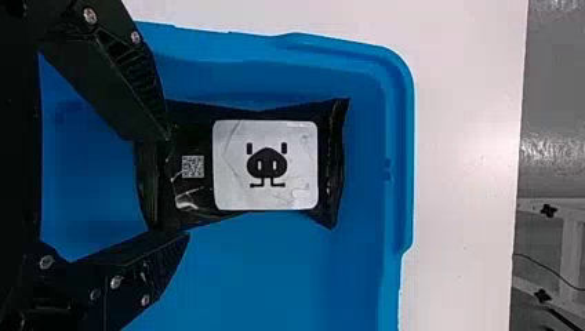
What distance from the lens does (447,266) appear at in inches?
11.24

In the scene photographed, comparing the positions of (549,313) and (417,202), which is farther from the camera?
(549,313)

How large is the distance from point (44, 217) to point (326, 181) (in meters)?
0.182

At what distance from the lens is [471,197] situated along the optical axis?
28.9 cm

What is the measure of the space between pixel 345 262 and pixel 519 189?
153.5 centimetres

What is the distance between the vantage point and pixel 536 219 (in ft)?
4.549

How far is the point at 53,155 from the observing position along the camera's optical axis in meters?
0.188

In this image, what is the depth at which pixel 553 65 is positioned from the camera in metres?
1.412

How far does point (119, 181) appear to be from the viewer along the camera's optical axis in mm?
199

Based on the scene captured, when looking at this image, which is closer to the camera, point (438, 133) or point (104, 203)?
point (104, 203)

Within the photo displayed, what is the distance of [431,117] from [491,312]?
0.701ft

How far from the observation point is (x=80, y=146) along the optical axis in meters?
0.192

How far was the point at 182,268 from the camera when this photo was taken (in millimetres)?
214

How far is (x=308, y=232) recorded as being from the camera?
0.238 metres

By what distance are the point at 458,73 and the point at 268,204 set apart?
0.728 feet

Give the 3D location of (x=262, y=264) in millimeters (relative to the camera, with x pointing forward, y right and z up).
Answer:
(230, -23, -77)

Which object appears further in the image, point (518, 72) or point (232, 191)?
point (518, 72)

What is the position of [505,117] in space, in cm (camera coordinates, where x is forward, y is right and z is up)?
(29.6, 21.3, 4.7)

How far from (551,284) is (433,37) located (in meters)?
1.756

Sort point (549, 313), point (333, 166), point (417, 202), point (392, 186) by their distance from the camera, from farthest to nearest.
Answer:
point (549, 313)
point (417, 202)
point (333, 166)
point (392, 186)

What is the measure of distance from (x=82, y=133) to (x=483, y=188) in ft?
1.126

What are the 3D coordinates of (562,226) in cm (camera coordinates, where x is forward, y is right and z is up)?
(143.5, 130.6, -30.4)

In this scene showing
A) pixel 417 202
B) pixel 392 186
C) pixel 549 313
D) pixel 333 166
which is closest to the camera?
pixel 392 186
